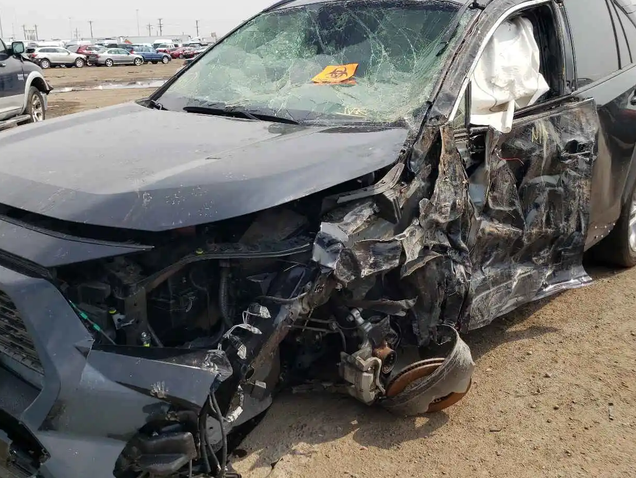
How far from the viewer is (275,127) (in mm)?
3039

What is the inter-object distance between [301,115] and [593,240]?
208cm

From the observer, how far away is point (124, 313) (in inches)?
87.6

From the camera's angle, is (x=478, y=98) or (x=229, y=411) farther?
(x=478, y=98)

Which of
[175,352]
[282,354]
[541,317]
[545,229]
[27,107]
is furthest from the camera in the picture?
[27,107]

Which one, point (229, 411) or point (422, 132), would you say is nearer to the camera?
point (229, 411)

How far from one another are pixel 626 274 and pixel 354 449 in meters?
2.90

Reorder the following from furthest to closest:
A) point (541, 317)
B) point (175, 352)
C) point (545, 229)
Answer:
point (541, 317) → point (545, 229) → point (175, 352)

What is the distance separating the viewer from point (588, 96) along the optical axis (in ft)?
12.9

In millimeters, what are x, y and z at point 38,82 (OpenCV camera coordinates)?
(-4721, -2638, 11165)

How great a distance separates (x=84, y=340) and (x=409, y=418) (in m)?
1.65

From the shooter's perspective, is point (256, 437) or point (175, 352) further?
point (256, 437)

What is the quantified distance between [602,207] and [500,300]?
3.83 ft

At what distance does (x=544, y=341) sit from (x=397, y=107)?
1746mm

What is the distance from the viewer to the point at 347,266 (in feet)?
7.95

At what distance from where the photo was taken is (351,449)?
2.92m

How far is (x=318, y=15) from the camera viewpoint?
12.7 ft

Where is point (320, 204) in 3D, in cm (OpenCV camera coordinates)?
(1, -13, 254)

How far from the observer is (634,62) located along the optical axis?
4.59 m

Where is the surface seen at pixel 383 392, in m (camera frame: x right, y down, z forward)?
(0.28, 0.65, 2.88)

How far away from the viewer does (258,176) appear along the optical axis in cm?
240

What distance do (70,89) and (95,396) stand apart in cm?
2095

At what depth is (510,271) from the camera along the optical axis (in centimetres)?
343
